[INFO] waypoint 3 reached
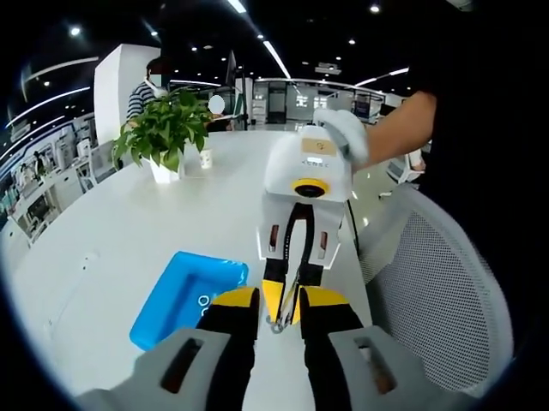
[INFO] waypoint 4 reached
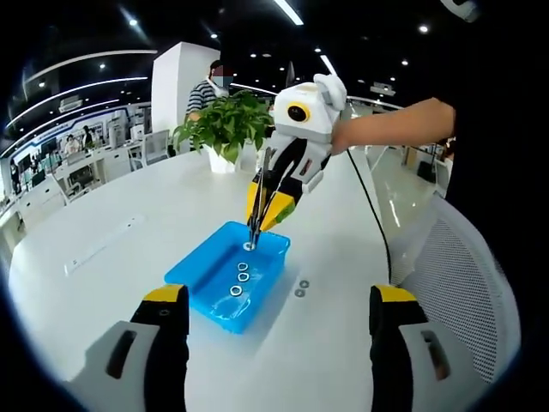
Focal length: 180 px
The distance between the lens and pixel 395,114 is 229mm.
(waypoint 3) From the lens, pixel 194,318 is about 203mm away.
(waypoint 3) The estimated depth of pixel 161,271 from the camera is 267mm.
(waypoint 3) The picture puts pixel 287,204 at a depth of 178mm.
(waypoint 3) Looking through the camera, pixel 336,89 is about 4810mm away.
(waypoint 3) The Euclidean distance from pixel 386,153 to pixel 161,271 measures 428mm.
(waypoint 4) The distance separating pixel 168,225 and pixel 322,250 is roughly 353mm.
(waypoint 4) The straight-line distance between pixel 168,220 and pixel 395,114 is 539mm.
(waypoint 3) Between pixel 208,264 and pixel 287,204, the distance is 158mm.
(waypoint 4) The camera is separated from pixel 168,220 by 397mm.
